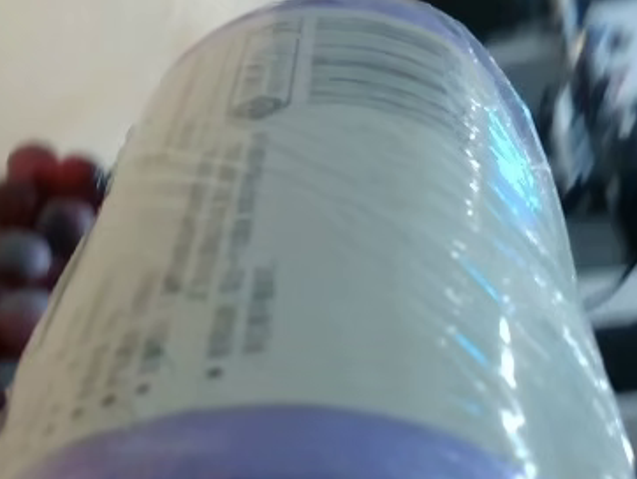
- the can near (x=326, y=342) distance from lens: 8 cm
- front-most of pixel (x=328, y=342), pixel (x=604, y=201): Pixel (x=328, y=342)
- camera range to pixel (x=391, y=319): 8 cm
